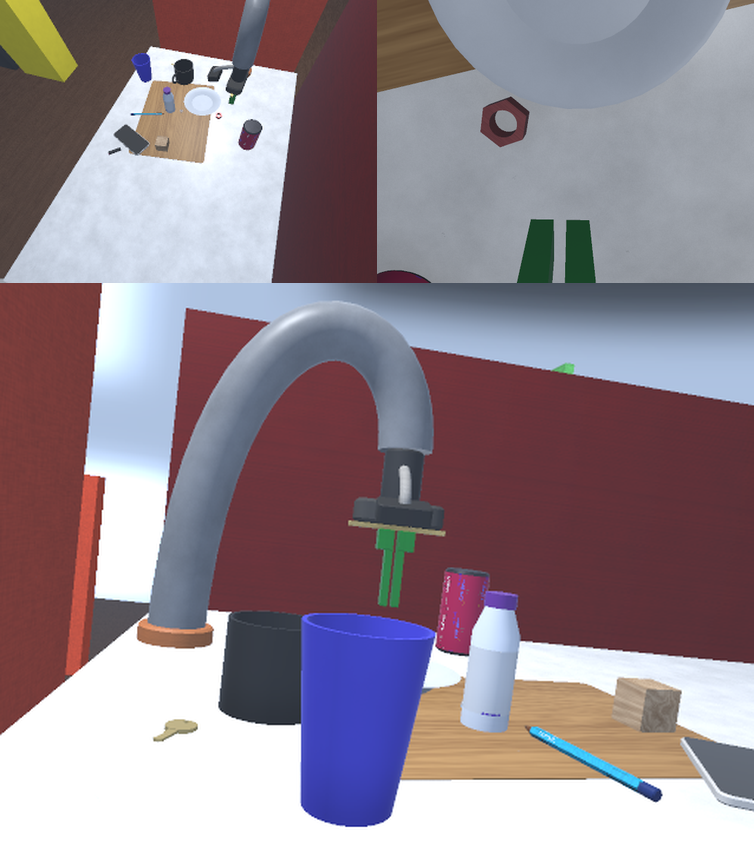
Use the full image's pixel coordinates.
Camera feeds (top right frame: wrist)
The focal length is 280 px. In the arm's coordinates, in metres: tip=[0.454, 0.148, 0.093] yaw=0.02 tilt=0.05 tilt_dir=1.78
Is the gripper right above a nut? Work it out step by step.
Nut: at (498, 132)
Where the gripper would land: (564, 174)
Offset right in the picture: about -0.041 m
Offset up in the picture: about 0.031 m
Picture right, in the arm's axes = (cos(yaw), sin(yaw)) = (cos(0.02), sin(0.02)) = (1.000, 0.020)
Picture up, in the arm's axes = (-sin(yaw), cos(yaw)) = (-0.020, 1.000)
Move = offset right * picture right + offset up * picture up = -0.041 * (1.000, 0.020) + 0.031 * (-0.020, 1.000) = (-0.042, 0.030) m
Goal = tip + move = (0.454, 0.148) + (-0.042, 0.030) = (0.412, 0.178) m
Distance to move = sqrt((-0.042)^2 + 0.030^2) = 0.052 m
Lined up (within 0.02 m)? 0.052 >= 0.02, so no
